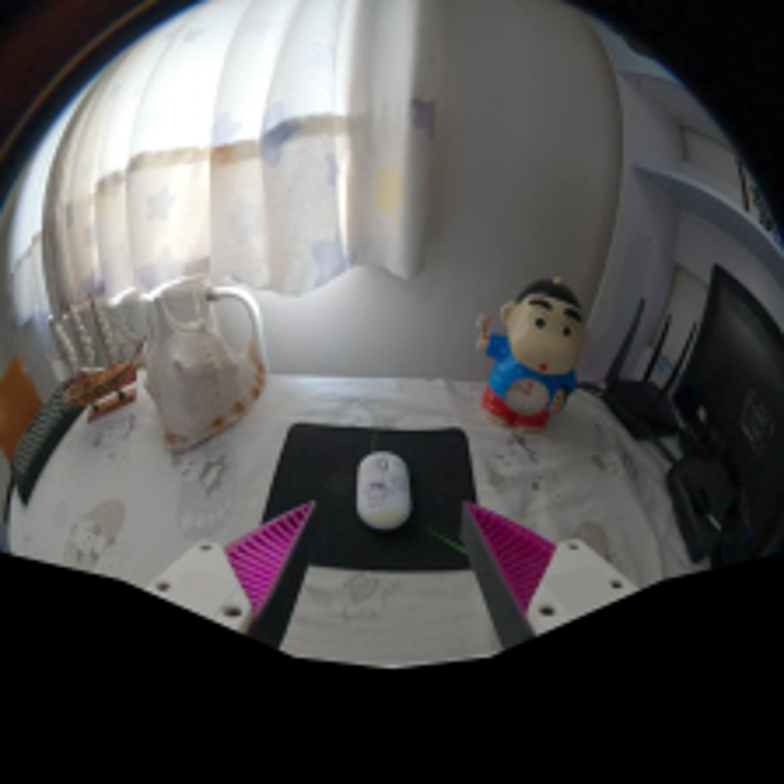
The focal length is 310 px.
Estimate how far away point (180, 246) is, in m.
0.526
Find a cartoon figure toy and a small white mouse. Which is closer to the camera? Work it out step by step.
Cartoon figure toy: at (533, 379), depth ~ 39.2 cm
Small white mouse: at (383, 477), depth ~ 33.6 cm
Compare the depths: 33.6 < 39.2
Closer to the camera: small white mouse
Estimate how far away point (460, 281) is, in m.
0.671
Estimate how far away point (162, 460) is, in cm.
33.3
